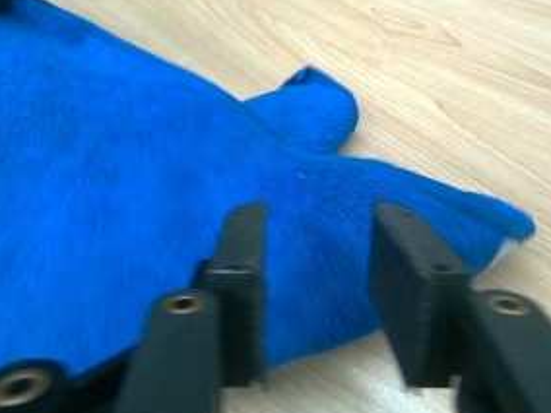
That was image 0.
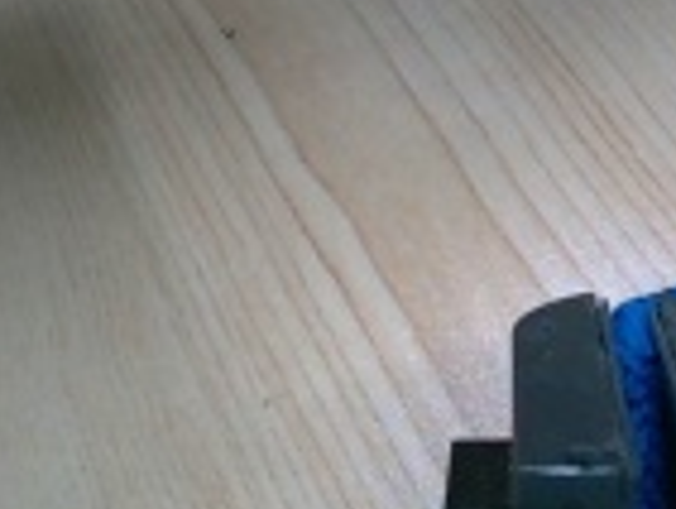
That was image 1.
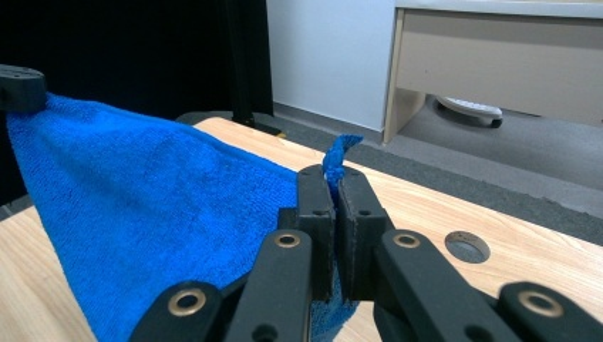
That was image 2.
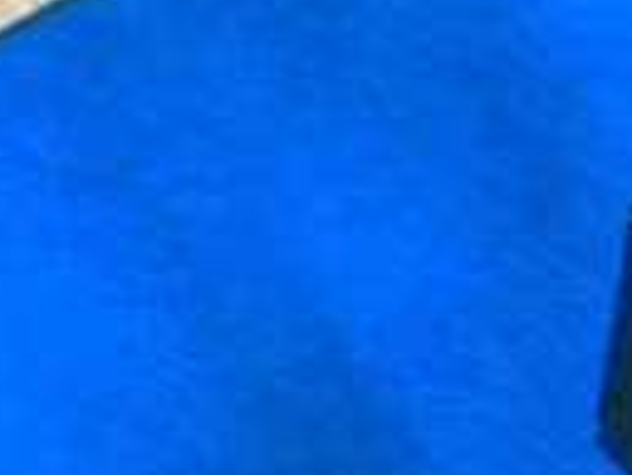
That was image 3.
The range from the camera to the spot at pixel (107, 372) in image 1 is 14.3 centimetres.
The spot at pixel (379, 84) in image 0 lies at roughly 22.5 centimetres from the camera.
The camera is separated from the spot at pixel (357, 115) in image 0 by 20.6 centimetres.
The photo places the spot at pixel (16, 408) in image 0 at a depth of 5.2 centimetres.
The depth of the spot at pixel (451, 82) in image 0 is 22.3 centimetres.
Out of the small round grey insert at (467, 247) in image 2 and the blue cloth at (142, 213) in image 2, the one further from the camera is the small round grey insert.
